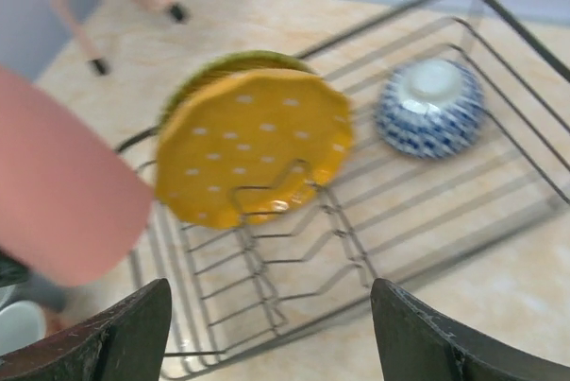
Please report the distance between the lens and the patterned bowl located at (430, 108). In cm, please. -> 40.1 cm
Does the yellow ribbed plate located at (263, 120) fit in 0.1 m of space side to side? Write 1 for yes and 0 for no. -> 0
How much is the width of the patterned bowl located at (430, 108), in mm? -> 106 mm
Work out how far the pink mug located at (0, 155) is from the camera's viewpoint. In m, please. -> 0.178 m
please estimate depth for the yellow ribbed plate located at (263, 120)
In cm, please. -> 35.4 cm
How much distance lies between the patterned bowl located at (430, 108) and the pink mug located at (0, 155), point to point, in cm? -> 36.1 cm
